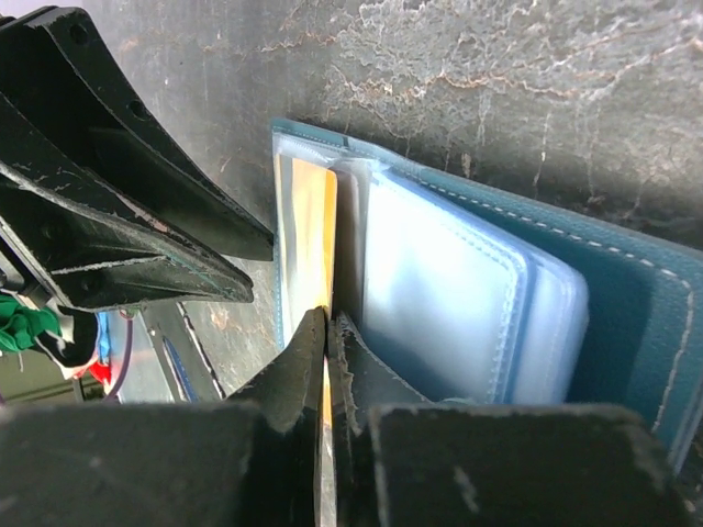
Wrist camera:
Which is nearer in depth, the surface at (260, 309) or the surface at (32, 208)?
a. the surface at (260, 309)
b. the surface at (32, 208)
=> b
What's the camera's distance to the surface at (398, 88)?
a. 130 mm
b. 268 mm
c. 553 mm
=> a
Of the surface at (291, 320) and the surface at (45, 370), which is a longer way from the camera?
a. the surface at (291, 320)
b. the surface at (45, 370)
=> b
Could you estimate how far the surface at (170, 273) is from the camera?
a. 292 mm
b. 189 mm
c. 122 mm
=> b
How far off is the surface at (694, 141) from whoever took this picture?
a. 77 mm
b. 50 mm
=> a
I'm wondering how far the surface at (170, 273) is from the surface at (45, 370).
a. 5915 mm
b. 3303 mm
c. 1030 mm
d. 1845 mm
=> a
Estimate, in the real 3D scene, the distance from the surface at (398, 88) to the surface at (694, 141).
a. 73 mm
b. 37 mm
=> a
